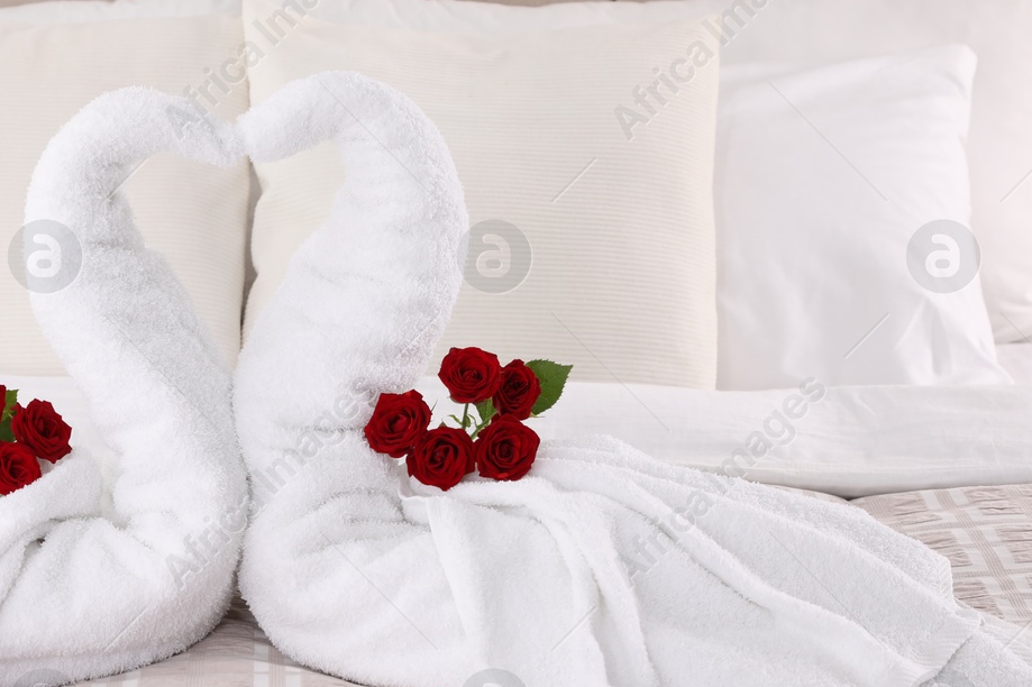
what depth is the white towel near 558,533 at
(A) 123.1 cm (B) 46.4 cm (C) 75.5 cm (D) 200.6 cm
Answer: A
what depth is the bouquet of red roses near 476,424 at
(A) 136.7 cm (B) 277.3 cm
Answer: A
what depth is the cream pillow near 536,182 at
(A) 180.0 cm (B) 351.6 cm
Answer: A
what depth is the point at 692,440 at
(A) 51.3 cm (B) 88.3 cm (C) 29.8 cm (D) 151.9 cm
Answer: D
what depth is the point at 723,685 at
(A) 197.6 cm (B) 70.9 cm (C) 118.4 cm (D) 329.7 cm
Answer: C
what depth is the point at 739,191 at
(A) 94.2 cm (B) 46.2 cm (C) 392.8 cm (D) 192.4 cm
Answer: D
